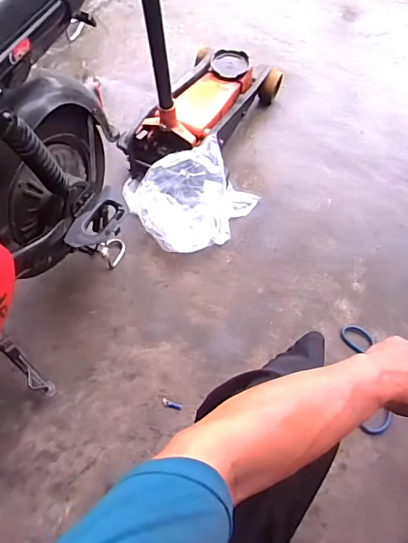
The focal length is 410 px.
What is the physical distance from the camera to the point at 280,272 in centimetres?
99.7

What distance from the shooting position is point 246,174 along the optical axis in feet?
4.011

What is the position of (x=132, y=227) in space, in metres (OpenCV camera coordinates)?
(-0.190, -0.116, 1.095)

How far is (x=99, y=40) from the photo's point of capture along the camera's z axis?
158.3 cm

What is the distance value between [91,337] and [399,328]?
0.722 meters

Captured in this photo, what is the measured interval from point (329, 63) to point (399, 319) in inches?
36.37

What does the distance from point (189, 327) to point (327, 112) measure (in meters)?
0.925

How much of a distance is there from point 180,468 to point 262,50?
1634 millimetres

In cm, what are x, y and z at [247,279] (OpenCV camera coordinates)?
(10.4, 2.2, 99.3)

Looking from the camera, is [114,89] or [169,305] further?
[114,89]

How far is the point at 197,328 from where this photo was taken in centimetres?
96.0

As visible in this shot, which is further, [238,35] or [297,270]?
[238,35]

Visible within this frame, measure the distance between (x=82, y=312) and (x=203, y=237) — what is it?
0.353 meters

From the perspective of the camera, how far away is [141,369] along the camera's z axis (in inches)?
34.66

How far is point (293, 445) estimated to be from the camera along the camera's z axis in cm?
32.9

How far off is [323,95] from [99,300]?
3.412ft

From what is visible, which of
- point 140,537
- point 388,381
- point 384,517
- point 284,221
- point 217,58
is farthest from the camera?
point 217,58

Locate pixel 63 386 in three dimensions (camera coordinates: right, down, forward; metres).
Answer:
(-0.311, 0.254, 0.880)

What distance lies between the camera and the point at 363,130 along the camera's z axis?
1.321 meters

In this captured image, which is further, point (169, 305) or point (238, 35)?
point (238, 35)

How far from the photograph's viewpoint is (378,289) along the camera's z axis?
3.276ft

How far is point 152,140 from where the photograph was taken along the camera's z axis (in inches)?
42.79

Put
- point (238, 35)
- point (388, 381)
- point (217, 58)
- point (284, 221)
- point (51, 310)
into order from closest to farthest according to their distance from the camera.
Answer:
point (388, 381) < point (51, 310) < point (284, 221) < point (217, 58) < point (238, 35)
